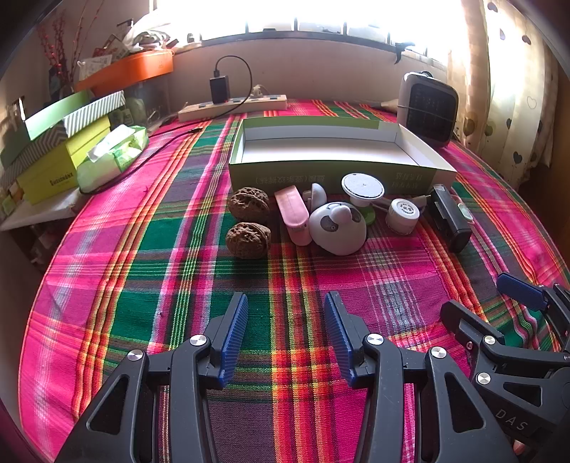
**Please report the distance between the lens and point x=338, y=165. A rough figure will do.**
174 millimeters

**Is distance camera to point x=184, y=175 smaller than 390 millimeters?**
yes

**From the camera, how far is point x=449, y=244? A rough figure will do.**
150 millimeters

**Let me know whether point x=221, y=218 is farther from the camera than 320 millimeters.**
no

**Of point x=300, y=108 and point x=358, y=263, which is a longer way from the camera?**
point x=300, y=108

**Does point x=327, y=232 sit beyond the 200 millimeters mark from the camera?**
no

